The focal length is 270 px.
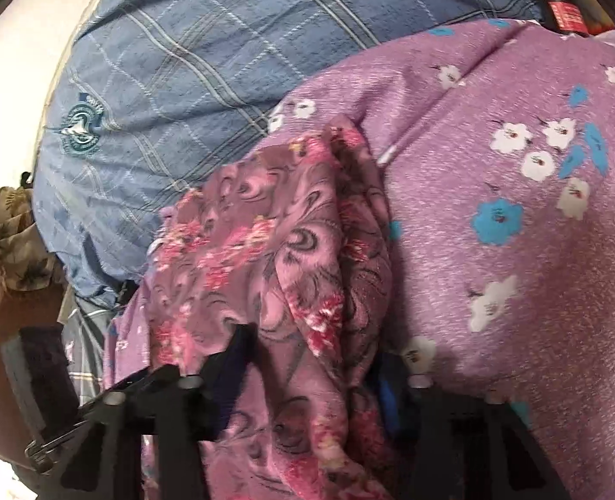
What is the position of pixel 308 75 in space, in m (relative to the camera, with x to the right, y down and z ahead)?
(0.002, -0.179, 0.231)

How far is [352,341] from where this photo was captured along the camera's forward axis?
9.5 centimetres

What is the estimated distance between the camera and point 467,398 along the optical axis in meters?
0.06

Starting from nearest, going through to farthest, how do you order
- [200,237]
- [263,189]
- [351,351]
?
[351,351] → [263,189] → [200,237]

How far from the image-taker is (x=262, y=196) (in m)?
0.17

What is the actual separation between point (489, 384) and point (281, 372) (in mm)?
80

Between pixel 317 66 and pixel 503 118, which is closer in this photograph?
pixel 503 118

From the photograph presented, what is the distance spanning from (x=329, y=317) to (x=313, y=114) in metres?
0.16

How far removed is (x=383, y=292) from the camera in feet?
0.35

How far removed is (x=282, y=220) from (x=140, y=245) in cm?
41.2

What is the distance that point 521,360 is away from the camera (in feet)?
0.22

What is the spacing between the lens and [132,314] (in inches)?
17.05

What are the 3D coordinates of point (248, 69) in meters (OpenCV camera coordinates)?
(-0.062, -0.194, 0.233)

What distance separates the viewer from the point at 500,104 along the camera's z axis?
0.375 ft

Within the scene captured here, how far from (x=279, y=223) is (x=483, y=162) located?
115mm

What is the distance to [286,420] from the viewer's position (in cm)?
8.0

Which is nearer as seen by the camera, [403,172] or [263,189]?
[403,172]
